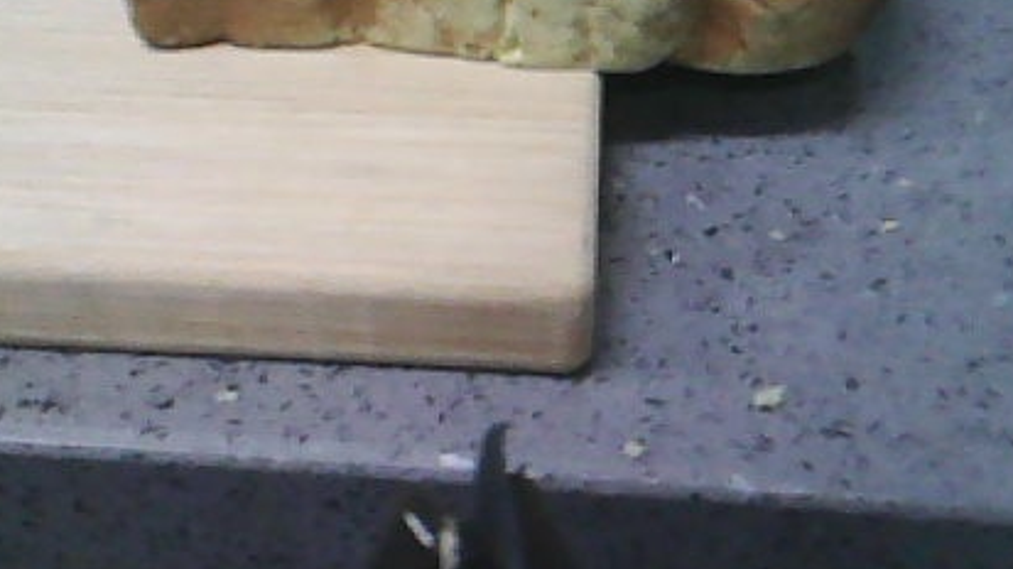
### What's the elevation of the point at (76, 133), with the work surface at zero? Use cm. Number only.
1.5

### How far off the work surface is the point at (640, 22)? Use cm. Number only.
2.6

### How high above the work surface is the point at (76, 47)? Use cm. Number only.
1.6

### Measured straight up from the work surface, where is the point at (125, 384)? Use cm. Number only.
0.0

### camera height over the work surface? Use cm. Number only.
12.9

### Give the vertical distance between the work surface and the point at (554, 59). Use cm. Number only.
1.7

